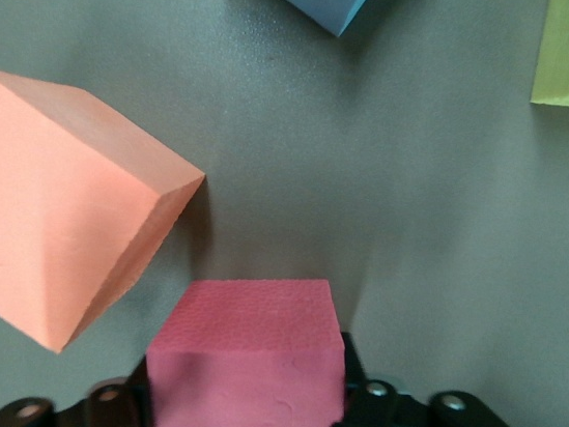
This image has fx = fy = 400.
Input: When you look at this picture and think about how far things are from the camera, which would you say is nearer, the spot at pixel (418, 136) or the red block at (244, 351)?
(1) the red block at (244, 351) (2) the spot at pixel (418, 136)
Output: (1) the red block at (244, 351)
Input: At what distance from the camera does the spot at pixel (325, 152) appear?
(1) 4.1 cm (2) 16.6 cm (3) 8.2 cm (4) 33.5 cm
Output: (2) 16.6 cm
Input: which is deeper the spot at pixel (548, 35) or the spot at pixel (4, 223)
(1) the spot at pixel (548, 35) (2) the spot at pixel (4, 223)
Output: (1) the spot at pixel (548, 35)
